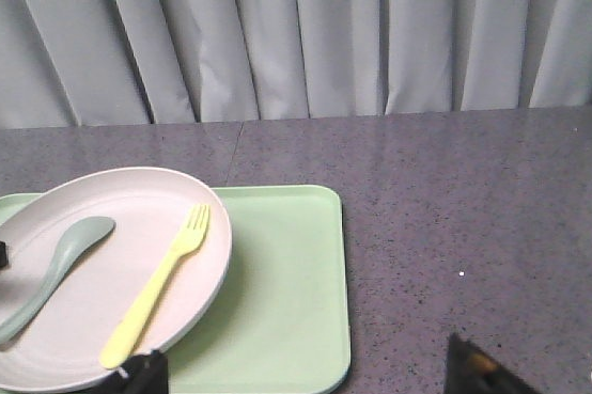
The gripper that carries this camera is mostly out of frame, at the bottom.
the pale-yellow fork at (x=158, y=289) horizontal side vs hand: left
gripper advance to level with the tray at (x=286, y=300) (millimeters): 286
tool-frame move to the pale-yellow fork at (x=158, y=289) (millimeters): left: 117, then down: 120, then forward: 301
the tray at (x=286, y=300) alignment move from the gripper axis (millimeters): left: 10, then down: 122
